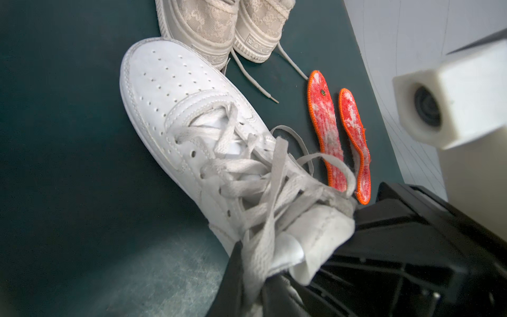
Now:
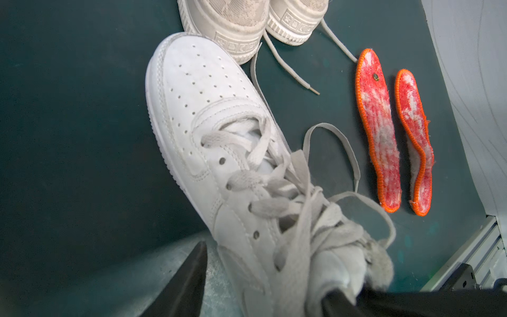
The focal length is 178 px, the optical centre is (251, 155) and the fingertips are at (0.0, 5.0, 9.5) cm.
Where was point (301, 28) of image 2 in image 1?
[261, 49]
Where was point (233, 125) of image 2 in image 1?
[200, 117]
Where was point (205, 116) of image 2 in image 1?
[175, 115]
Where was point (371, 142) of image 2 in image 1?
[321, 143]
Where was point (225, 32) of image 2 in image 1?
[199, 45]
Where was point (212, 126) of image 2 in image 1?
[182, 124]
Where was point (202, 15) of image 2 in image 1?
[180, 31]
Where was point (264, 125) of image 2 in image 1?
[230, 111]
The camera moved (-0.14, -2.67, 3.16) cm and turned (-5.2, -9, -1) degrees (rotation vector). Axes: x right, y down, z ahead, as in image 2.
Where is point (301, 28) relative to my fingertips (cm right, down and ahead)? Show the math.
In image 1: (261, 49)
Lens distortion: small
Without the rotation = (261, 49) rotated by (5.2, 9, 1) degrees = (293, 23)
Parallax in x = 293 - 301 = -8 px, too small to triangulate
Depth ≈ 19.7 cm
Right of the camera ≈ 5.5 cm
Down from the camera ≈ -13.2 cm
Offset = (right, down, depth) - fingertips = (5.5, -13.2, 19.7) - (0.0, 5.0, 9.5) = (5.5, -18.2, 10.2) cm
If I closed now, would that point be between the fingertips? no
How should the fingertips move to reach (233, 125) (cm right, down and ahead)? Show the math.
In image 1: (200, 117)
Lens distortion: small
Without the rotation = (200, 117) rotated by (5.2, 9, 1) degrees = (229, 101)
Parallax in y = 101 - 125 = -24 px
Pixels from centre = 101 - 155 = -54 px
Depth = (focal length · move down - pixels from centre · move ahead) / parallax = (178 · (-2.67) - (-54) · 3.16) / (-24) = (-475.26 - (-170.64)) / (-24) = -304.62 / (-24) = 12.7 cm
Right of the camera ≈ -1.4 cm
Down from the camera ≈ -2.0 cm
Offset = (right, down, depth) - fingertips = (-1.4, -2.0, 12.7) - (0.0, 5.0, 9.5) = (-1.4, -7.0, 3.2) cm
If I closed now, would that point be between the fingertips? no
